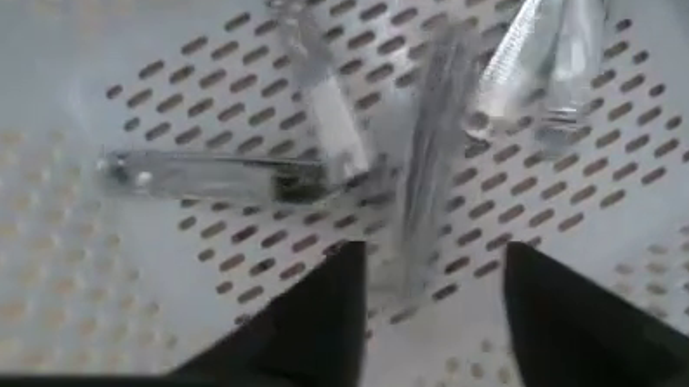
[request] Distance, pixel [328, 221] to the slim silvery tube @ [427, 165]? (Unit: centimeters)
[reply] 3.4 cm
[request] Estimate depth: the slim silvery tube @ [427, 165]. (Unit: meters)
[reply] 0.170 m
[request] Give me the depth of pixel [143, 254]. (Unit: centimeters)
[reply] 17.7 cm
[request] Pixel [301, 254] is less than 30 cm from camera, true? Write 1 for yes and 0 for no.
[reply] 1
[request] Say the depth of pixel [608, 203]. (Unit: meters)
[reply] 0.169 m
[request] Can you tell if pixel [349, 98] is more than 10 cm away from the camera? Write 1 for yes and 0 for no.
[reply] 1
